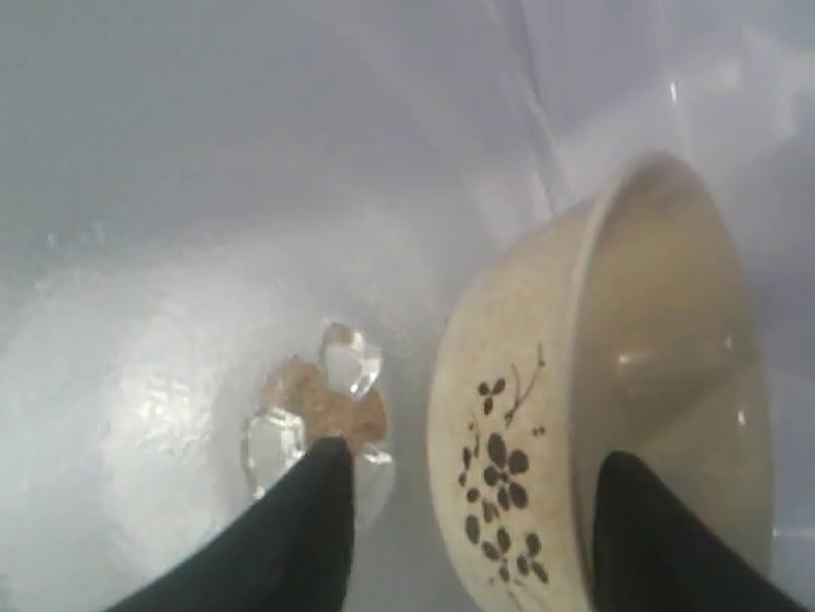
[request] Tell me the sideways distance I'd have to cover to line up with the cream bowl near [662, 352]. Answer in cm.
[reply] 5.1 centimeters to the right to line up with the cream bowl near [662, 352].
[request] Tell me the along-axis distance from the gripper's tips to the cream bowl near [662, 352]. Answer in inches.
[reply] Roughly 3.2 inches ahead of the tips.
